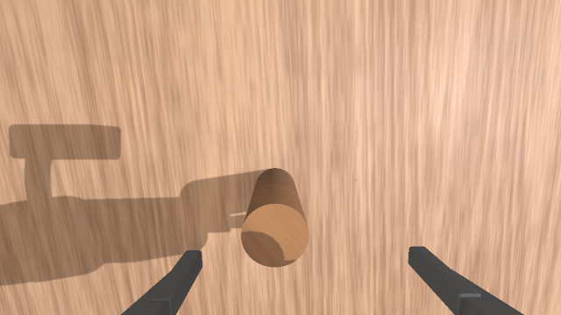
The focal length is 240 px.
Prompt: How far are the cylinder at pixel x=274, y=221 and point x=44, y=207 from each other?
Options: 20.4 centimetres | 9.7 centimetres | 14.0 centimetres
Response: 20.4 centimetres

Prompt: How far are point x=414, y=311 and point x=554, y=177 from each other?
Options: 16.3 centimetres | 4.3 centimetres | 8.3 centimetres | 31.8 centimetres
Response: 16.3 centimetres

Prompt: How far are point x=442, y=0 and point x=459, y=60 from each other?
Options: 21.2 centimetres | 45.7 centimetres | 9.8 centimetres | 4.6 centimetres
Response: 4.6 centimetres

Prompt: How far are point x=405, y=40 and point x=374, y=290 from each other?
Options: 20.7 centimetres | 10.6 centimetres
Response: 20.7 centimetres

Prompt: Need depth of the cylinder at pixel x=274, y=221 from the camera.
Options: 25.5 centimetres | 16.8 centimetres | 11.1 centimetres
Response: 11.1 centimetres

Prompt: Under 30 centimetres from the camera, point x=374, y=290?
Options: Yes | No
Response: Yes

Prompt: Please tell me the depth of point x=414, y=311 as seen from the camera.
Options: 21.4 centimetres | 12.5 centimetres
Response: 21.4 centimetres

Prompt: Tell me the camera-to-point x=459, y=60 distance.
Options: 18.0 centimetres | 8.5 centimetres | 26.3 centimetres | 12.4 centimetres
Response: 18.0 centimetres

